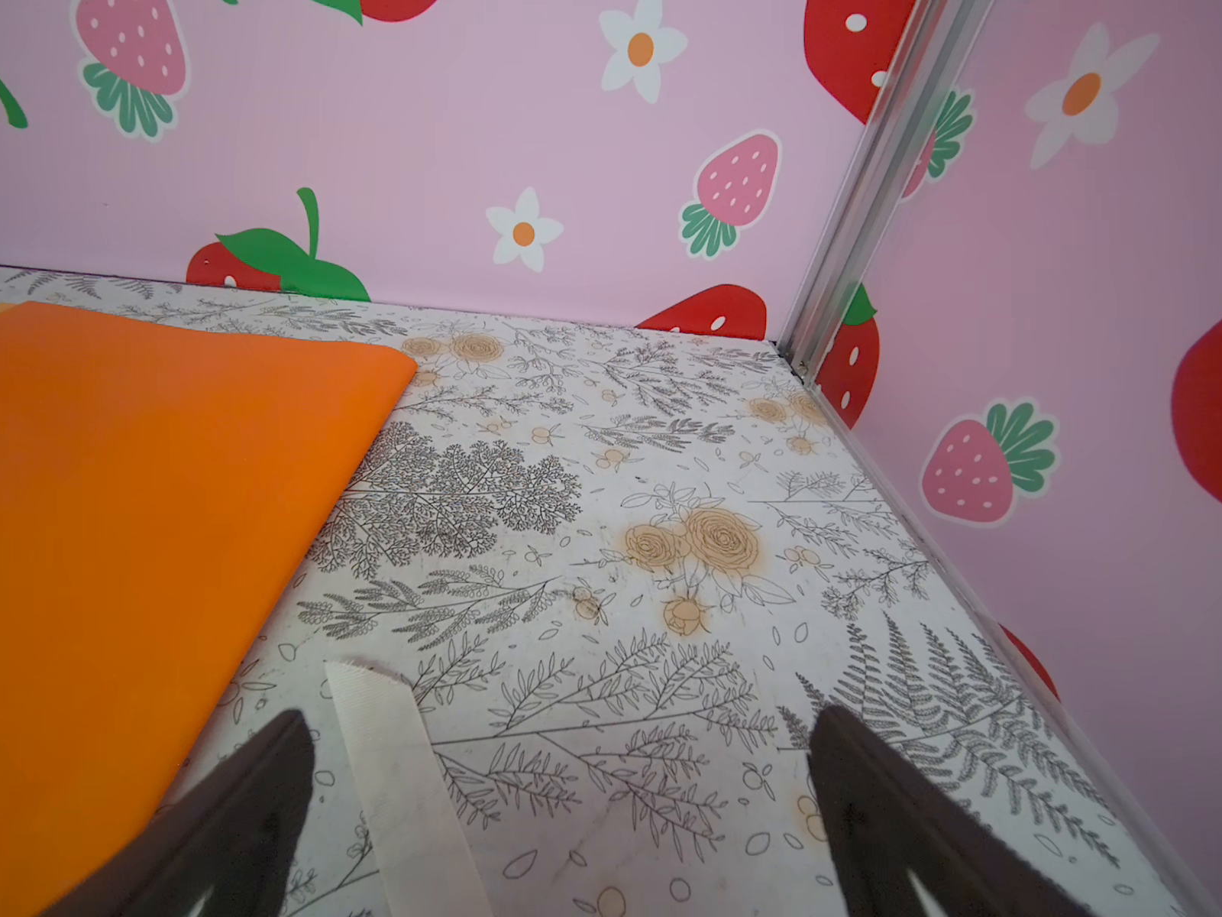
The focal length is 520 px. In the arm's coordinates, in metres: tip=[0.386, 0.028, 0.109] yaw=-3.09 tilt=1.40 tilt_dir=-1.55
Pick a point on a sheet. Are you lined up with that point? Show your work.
Sheet: pixel (614, 549)
Spot straight below the gripper: (513, 912)
Offset right in the picture ≈ 0.042 m
Offset up in the picture ≈ 0.136 m
Picture right, in the arm's axes = (cos(yaw), sin(yaw)) = (cos(-3.09), sin(-3.09)) = (-0.999, -0.052)
Picture up, in the arm's axes = (-sin(yaw), cos(yaw)) = (0.052, -0.999)
Move = offset right · picture right + offset up · picture up = 0.042 · (-0.999, -0.052) + 0.136 · (0.052, -0.999) = (-0.035, -0.138) m
Goal = tip + move = (0.386, 0.028) + (-0.035, -0.138) = (0.351, -0.110) m
Length of the move = √((-0.035)² + (-0.138)²) = 0.142 m
Lined up (within 0.02 m)? 0.142 ≥ 0.02, so no
